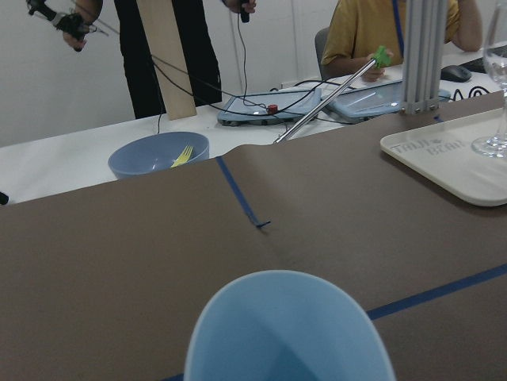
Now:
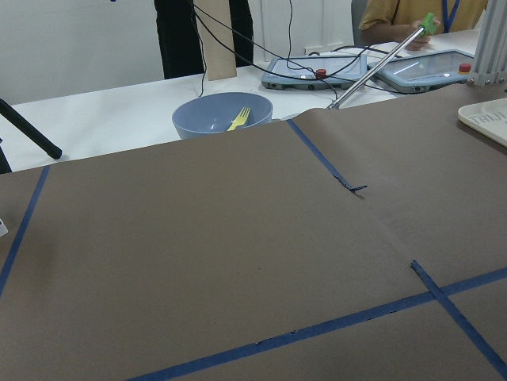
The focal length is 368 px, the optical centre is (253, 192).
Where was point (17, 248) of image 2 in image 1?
out of view
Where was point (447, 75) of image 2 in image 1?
[394, 104]
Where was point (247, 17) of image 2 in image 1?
[212, 57]
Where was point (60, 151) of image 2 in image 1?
[7, 197]
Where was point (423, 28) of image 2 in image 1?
[375, 60]
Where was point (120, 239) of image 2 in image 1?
[14, 288]
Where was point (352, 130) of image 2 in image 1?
[276, 164]
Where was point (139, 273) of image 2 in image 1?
[20, 324]
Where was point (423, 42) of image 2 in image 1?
[378, 73]
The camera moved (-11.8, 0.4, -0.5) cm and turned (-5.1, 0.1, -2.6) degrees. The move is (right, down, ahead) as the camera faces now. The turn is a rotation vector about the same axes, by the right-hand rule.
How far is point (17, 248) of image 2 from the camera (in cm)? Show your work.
Same point in image 1: out of view, so can't triangulate
Estimated depth ≈ 42.1 cm
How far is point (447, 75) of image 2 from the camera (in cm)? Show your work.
Same point in image 1: (394, 104)
Lens distortion: small
Corrected for the turn = (394, 104) rotated by (5.1, -0.1, 2.6) degrees = (401, 75)
Parallax in x = 401 - 447 = -46 px
Pixels from centre = 401 - 253 = 148 px
Depth = (focal length * move right - pixels from centre * move ahead) / parallax = (368 * (-11.8) - 148 * (-0.5)) / (-46) = (-4342.4 - (-74)) / (-46) = -4268.4 / (-46) = 92.8 cm
